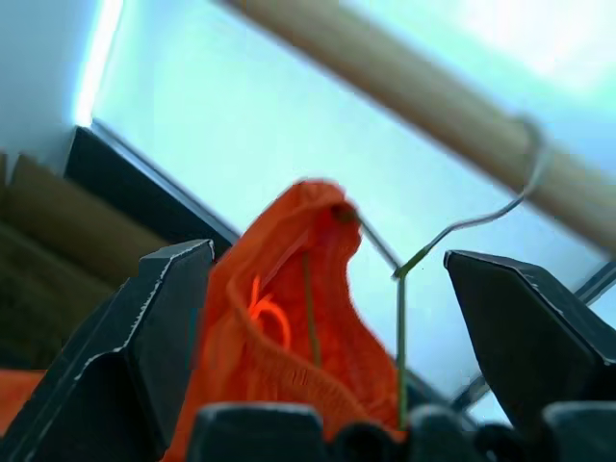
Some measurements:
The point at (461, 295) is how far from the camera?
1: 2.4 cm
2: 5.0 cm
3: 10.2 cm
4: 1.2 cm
3
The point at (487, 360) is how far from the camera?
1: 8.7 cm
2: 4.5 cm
1
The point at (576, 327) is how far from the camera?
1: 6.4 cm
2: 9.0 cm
1
